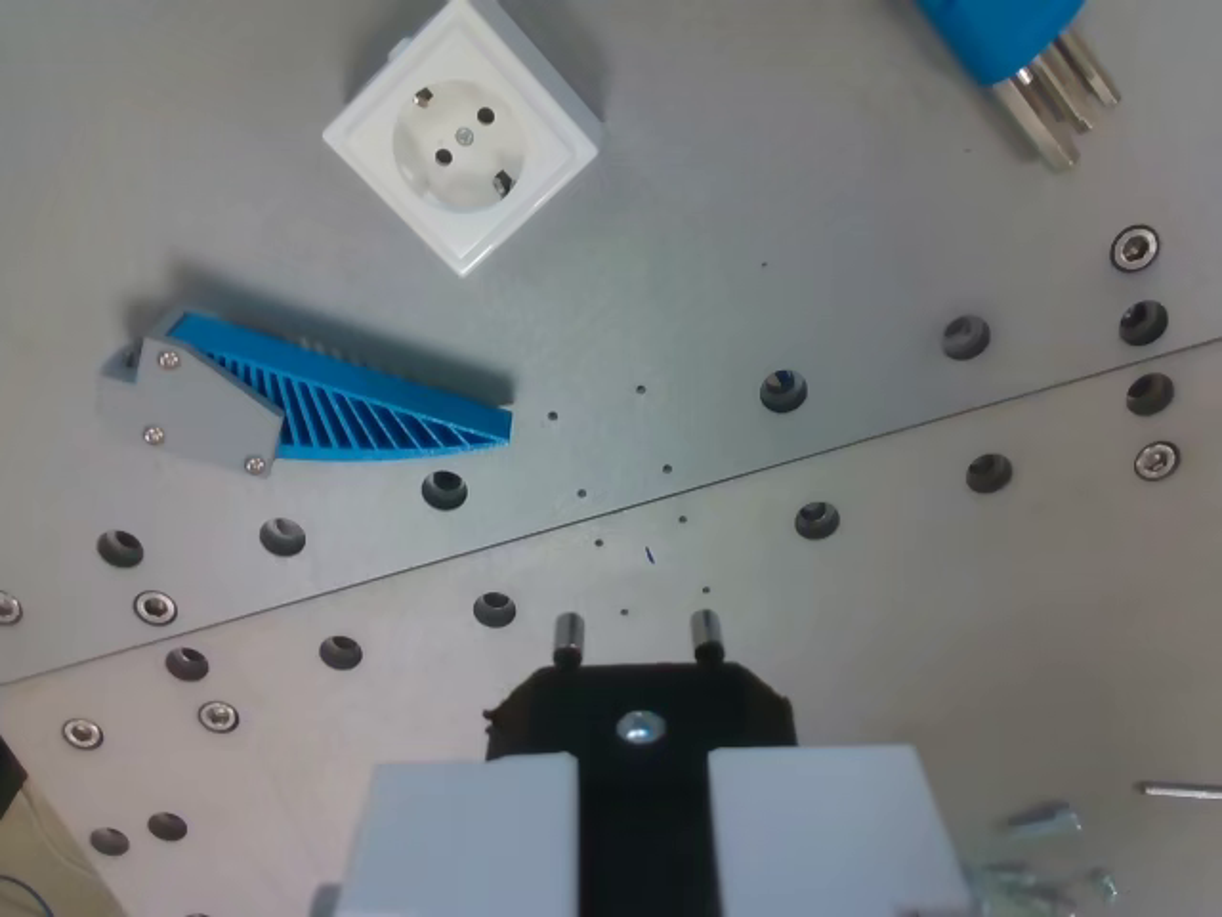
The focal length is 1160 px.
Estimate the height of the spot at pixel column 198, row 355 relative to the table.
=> about 0.039 m
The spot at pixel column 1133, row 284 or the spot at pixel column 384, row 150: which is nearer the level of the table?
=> the spot at pixel column 1133, row 284
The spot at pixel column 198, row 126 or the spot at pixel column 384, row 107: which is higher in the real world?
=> the spot at pixel column 384, row 107
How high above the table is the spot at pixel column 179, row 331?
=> about 0.029 m
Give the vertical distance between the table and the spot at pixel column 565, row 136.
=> about 0.050 m
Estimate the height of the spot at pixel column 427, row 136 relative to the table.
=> about 0.038 m
